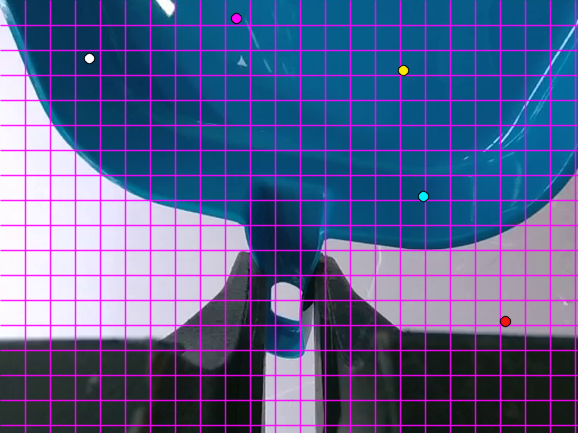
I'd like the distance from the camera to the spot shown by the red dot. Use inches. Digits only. 11.8
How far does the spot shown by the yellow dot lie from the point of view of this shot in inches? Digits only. 4.1
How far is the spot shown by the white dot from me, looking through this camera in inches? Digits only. 4.3
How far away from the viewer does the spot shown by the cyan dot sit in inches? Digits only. 4.2
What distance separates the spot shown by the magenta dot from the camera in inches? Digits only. 4.2
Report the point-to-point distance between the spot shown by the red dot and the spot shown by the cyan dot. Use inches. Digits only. 9.4
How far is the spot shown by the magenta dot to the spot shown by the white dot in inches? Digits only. 1.5
